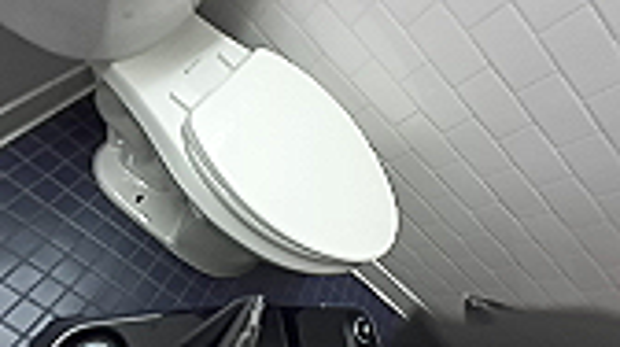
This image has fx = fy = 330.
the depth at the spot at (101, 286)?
Around 0.759 meters.
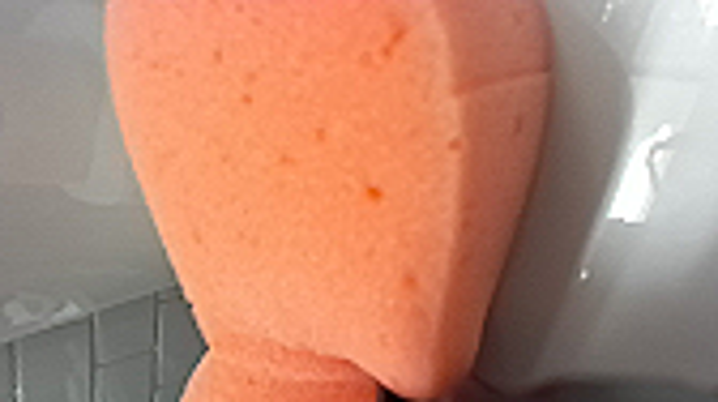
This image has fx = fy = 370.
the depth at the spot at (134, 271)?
Around 0.337 meters.
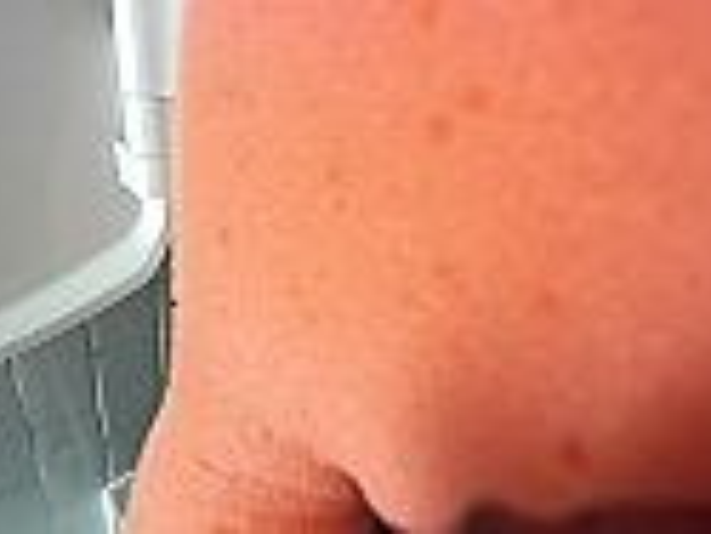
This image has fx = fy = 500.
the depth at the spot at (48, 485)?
Around 0.625 meters.
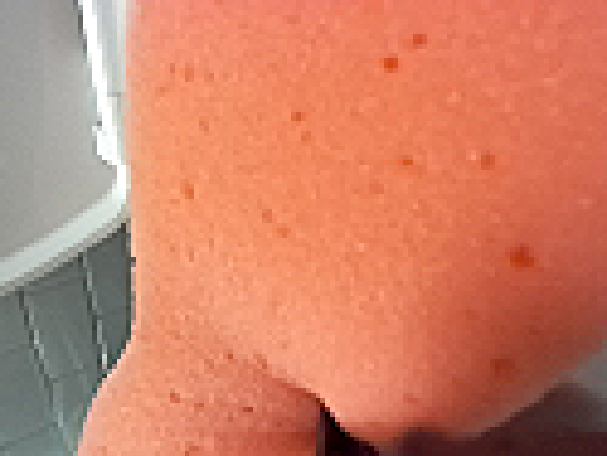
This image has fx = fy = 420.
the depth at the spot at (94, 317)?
Around 0.635 meters.
